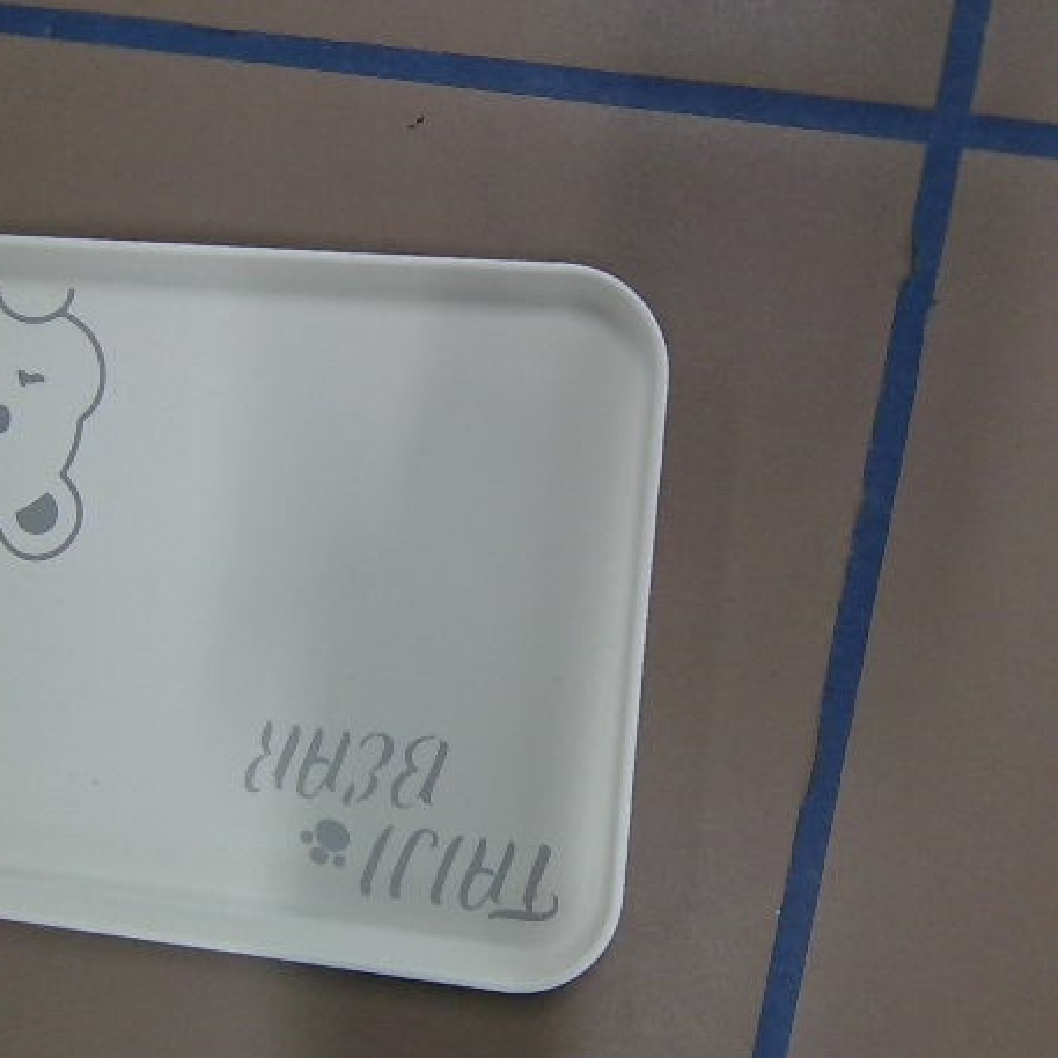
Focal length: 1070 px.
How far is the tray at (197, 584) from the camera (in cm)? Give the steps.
True size ~ 22.3 cm
Opposite edges: (176, 940), (211, 249)
Size in the image = sqrt((211 - 176)**2 + (940 - 249)**2) = 692 px
Depth = focal length * true size / size in the image = 1070 * 22.3 / 692 = 34.5 cm
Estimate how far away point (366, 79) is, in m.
0.338
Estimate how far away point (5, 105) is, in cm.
35.5
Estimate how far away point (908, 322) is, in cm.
31.8
